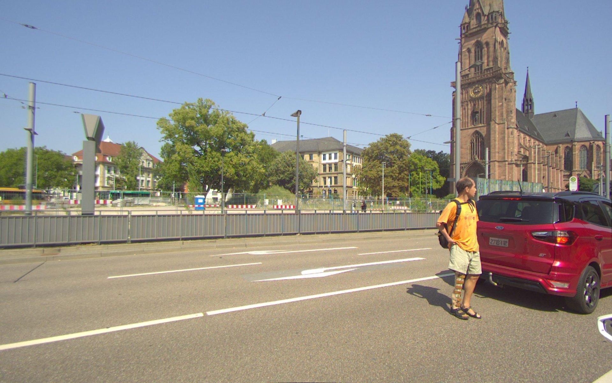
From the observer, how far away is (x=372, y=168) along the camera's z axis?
79.9 m

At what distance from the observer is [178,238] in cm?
980

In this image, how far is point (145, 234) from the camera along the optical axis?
9433 millimetres

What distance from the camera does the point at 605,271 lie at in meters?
4.59

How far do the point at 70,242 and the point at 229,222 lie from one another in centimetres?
437

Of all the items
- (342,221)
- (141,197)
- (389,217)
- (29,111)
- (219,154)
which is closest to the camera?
(342,221)

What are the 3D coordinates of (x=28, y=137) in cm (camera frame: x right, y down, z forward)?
(-1444, -279, 1617)

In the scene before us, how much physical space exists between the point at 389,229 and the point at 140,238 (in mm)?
9980

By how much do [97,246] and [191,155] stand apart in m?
51.8

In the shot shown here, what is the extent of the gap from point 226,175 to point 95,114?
64500 millimetres

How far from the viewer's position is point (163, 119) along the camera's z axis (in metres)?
58.1

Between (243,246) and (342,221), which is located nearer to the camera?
(243,246)

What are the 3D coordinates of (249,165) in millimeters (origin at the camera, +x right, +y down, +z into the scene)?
(-12581, -5819, 67398)

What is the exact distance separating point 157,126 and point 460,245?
6365 cm

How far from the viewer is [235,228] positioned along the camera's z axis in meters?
10.8

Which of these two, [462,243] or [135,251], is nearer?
[462,243]

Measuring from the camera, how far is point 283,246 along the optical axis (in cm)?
989

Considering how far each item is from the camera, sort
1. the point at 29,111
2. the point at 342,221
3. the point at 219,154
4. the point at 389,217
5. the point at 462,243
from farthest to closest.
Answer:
the point at 219,154, the point at 29,111, the point at 389,217, the point at 342,221, the point at 462,243

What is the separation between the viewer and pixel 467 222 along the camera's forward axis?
397 centimetres

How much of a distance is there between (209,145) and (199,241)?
54.6m

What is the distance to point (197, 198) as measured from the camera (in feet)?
153

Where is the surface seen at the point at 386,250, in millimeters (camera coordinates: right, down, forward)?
(2251, 1557, 9033)
